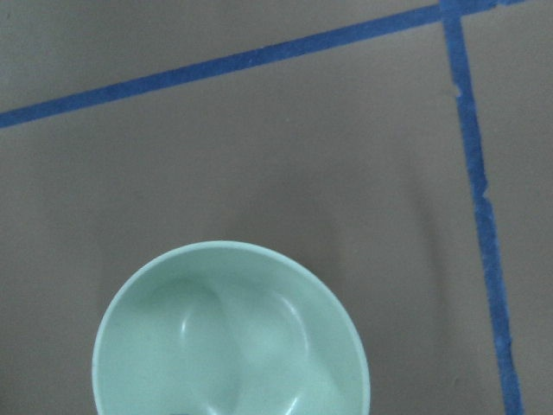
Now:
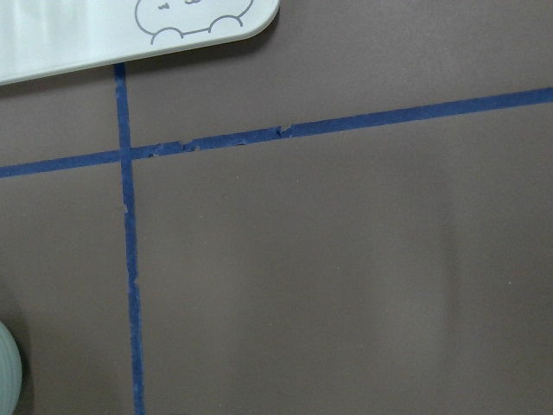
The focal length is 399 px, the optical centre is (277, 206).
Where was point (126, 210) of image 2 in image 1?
[459, 93]
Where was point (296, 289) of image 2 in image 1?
out of view
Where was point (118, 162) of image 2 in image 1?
[440, 21]
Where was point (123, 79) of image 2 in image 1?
out of view
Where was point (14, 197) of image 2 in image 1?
[267, 94]
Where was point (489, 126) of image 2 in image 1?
out of view
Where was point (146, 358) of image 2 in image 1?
[512, 300]
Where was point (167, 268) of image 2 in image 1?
[535, 171]
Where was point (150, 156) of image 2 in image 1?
[491, 7]
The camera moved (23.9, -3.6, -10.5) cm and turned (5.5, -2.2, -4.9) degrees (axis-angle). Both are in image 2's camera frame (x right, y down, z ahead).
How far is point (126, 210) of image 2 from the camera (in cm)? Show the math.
Match in image 1: (459, 93)
Lens distortion: small
Corrected for the turn = (459, 93) rotated by (-5.5, 2.2, 4.9) degrees = (481, 148)
Disparity in x = 481 - 126 = 355 px
Pixels from centre = 481 - 277 = 204 px
Depth = (focal length * move right - pixels from centre * move ahead) / disparity = (399 * 23.9 - 204 * (-10.5)) / 355 = (9536.1 - (-2142)) / 355 = 11678.1 / 355 = 32.9 cm
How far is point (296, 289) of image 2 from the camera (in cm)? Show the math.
Match in image 1: out of view, so can't triangulate
Estimated depth: about 30.0 cm
